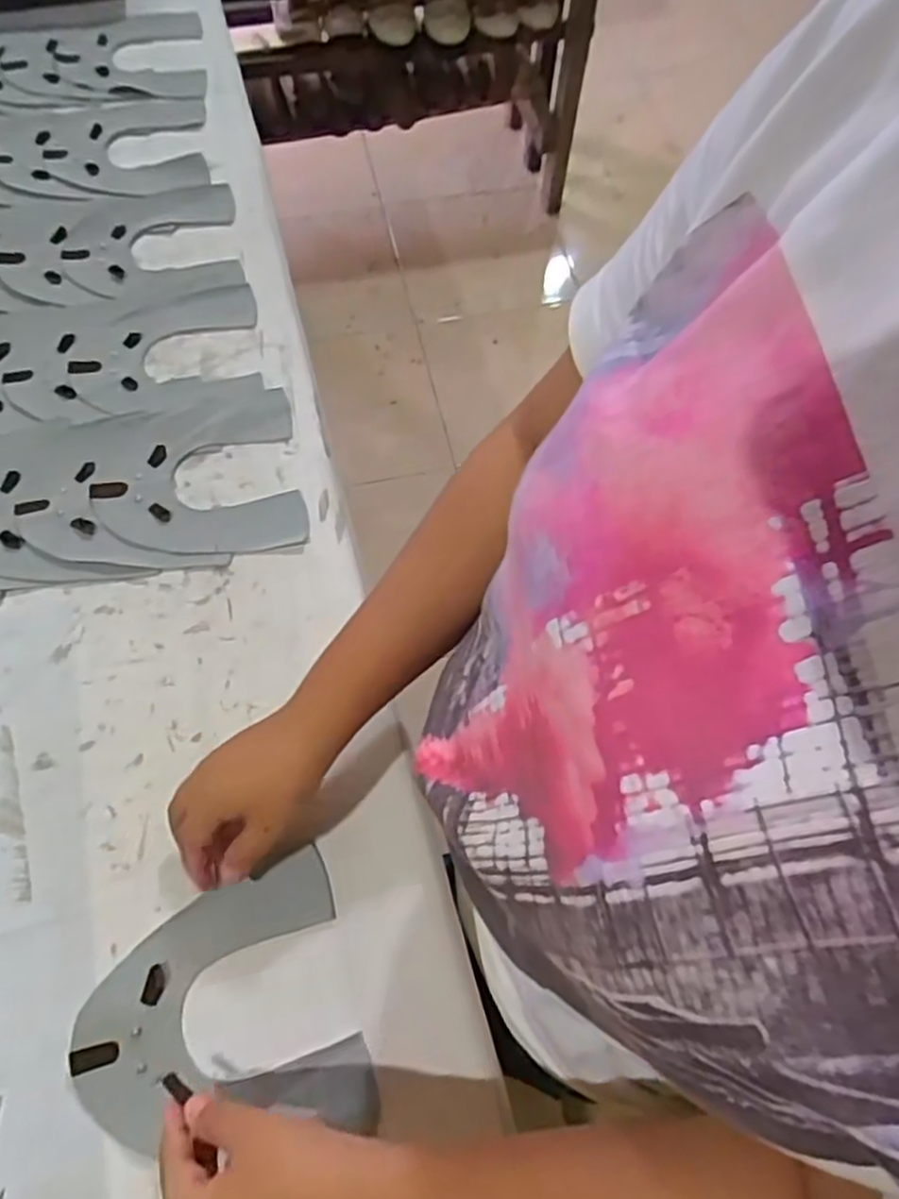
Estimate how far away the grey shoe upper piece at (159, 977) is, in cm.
43.7
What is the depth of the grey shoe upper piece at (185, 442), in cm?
59.6
